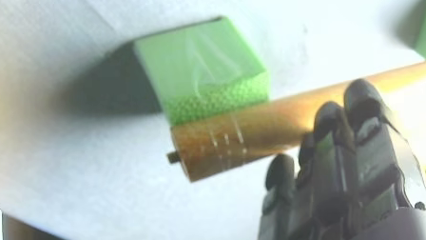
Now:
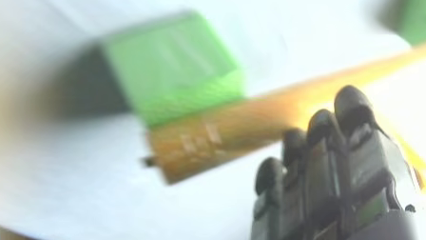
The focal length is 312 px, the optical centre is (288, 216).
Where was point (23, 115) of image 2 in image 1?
[51, 110]
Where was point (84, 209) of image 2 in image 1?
[100, 206]
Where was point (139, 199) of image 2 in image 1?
[154, 199]
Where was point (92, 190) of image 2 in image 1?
[110, 188]
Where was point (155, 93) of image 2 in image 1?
[186, 91]
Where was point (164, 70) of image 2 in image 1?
[195, 70]
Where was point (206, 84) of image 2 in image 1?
[236, 84]
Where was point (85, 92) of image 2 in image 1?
[112, 90]
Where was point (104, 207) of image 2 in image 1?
[120, 205]
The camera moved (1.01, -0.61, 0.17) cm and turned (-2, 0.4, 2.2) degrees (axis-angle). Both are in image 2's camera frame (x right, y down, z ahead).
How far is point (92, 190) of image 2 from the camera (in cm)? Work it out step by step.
Match in image 1: (110, 188)
Lens distortion: small
Corrected for the turn = (110, 188) rotated by (2, -0.4, -2.2) degrees = (105, 184)
Disparity in x = 105 − 92 = 13 px
Pixels from centre = 105 − 288 = -183 px
Depth = (focal length × move right − pixels from centre × move ahead) ÷ disparity = (312 × 1.01 − (-183) × 0.17) ÷ 13 = (315.12 − (-31.11)) ÷ 13 = 346.23 ÷ 13 = 26.6 cm
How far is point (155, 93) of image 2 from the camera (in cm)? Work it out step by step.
Match in image 1: (186, 91)
Lens distortion: small
Corrected for the turn = (186, 91) rotated by (2, -0.4, -2.2) degrees = (177, 82)
Disparity in x = 177 − 155 = 22 px
Pixels from centre = 177 − 288 = -111 px
Depth = (focal length × move right − pixels from centre × move ahead) ÷ disparity = (312 × 1.01 − (-111) × 0.17) ÷ 22 = (315.12 − (-18.87)) ÷ 22 = 333.99 ÷ 22 = 15.2 cm
